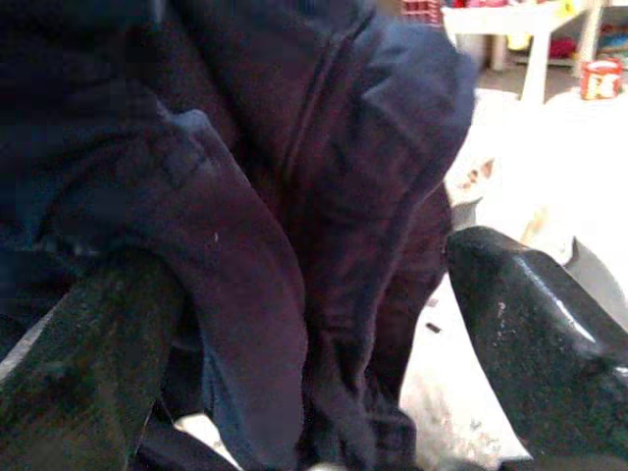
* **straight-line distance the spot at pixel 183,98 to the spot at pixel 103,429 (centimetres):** 7
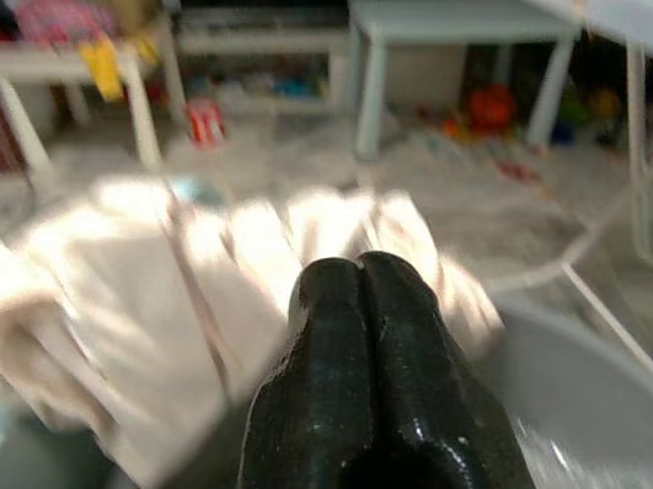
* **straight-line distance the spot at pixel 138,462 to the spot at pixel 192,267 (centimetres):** 9
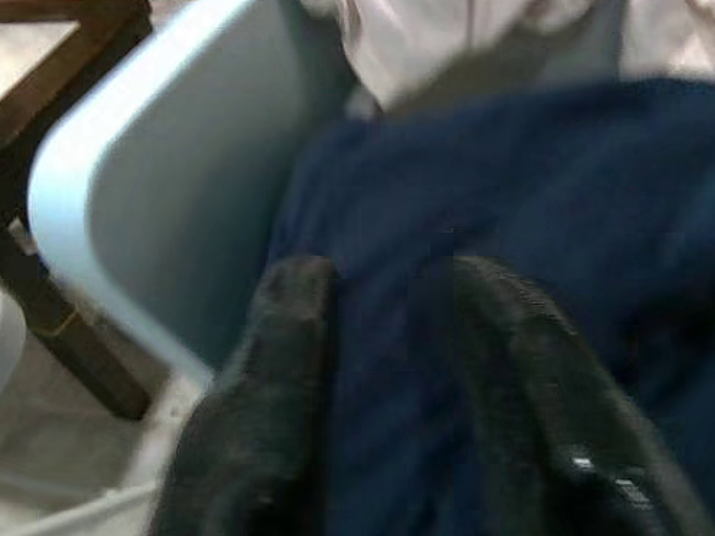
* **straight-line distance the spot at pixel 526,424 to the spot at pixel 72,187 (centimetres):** 17
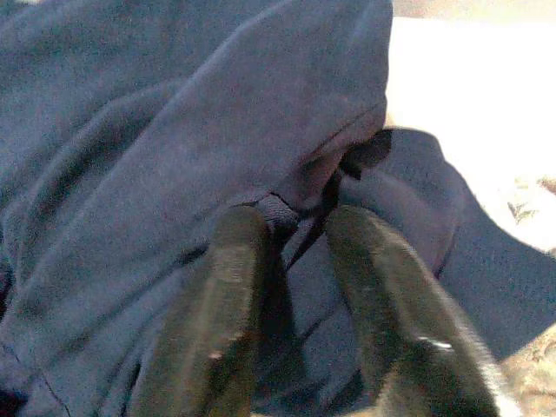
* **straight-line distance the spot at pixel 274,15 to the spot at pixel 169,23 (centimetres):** 4
